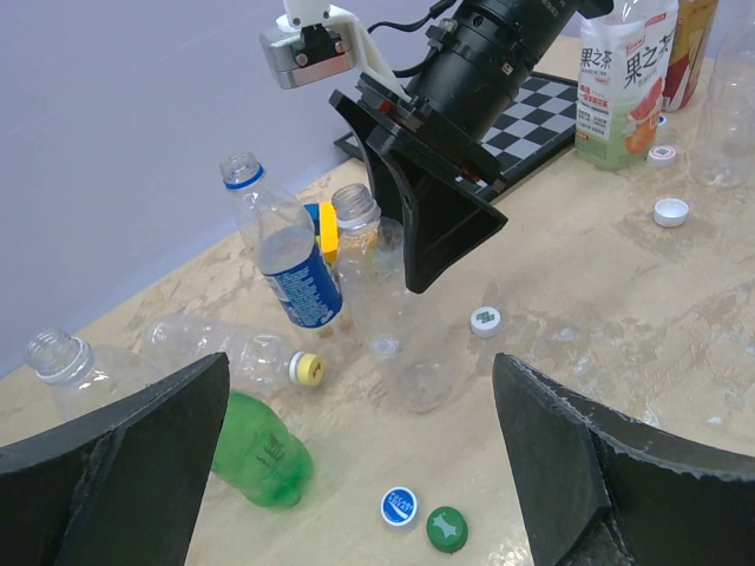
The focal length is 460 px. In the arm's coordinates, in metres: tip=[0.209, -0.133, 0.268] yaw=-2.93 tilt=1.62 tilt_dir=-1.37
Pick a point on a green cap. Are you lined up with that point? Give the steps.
Green cap: pixel (446, 525)
Going straight down, the gripper lands at: (467, 565)
Gap right in the picture ≈ -0.011 m
Gap up in the picture ≈ 0.024 m
Picture right, in the arm's axes = (cos(yaw), sin(yaw)) = (cos(-2.93), sin(-2.93)) = (-0.978, -0.210)
Picture up, in the arm's axes = (-sin(yaw), cos(yaw)) = (0.210, -0.978)
Move = gap right × picture right + gap up × picture up = -0.011 × (-0.978, -0.210) + 0.024 × (0.210, -0.978) = (0.016, -0.021) m
Goal = tip + move = (0.209, -0.133) + (0.016, -0.021) = (0.225, -0.154) m
Distance to move = √(0.016² + (-0.021)²) = 0.026 m
Lined up (within 0.02 m)? 0.026 ≥ 0.02, so no
